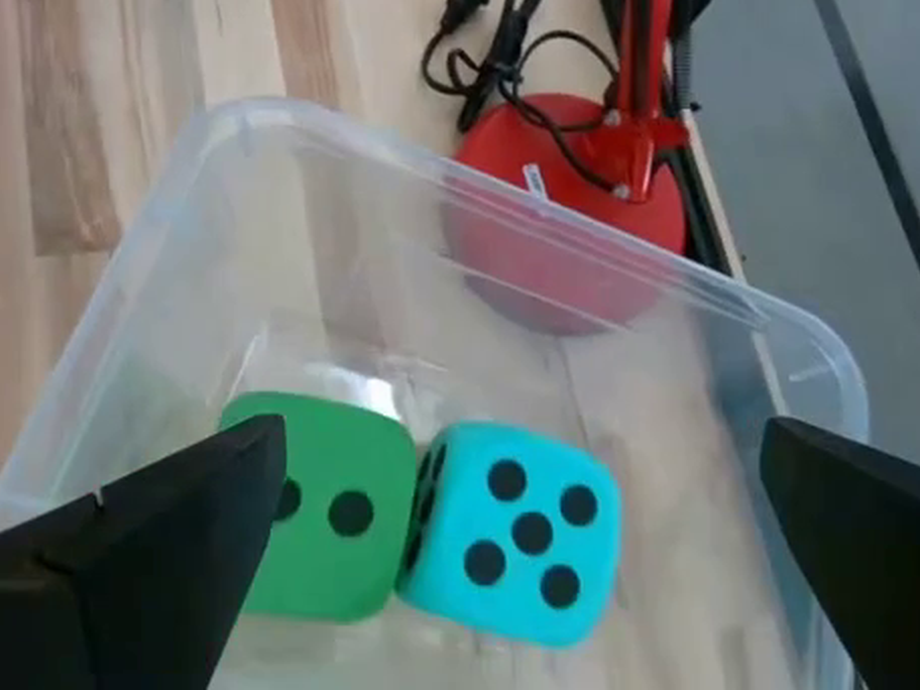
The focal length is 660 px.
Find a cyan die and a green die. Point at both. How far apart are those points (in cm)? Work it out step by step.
Cyan die: pixel (515, 521), depth ≈ 26.1 cm
Green die: pixel (327, 571), depth ≈ 23.8 cm
Offset across the image ≈ 7.1 cm
Depth offset = 26.1 - 23.8 = 2.3 cm
Distance = sqrt(offset across the image^2 + depth offset^2) = sqrt(7.1^2 + 2.3^2) = 7.5 cm
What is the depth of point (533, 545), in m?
0.260
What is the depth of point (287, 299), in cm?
34.3
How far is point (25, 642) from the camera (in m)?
0.053
